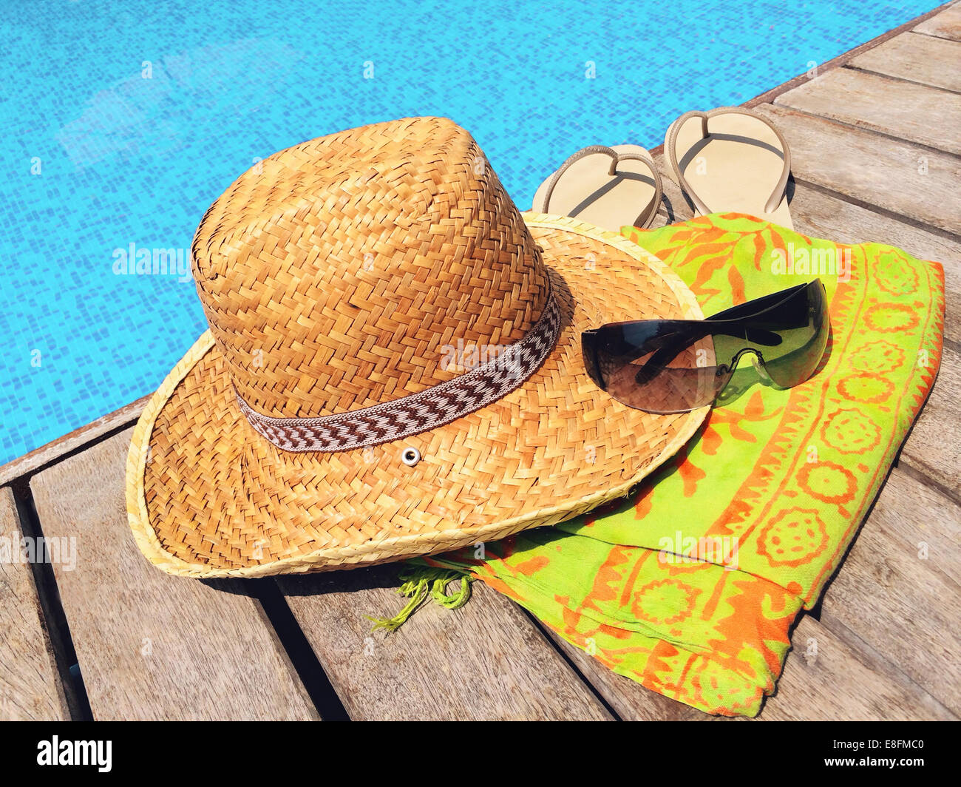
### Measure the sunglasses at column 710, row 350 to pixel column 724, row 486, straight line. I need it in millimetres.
77 mm

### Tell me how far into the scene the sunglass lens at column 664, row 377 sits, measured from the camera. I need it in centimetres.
45.3 cm

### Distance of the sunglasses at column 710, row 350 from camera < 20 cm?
no

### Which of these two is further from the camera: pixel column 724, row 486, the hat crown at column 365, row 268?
pixel column 724, row 486

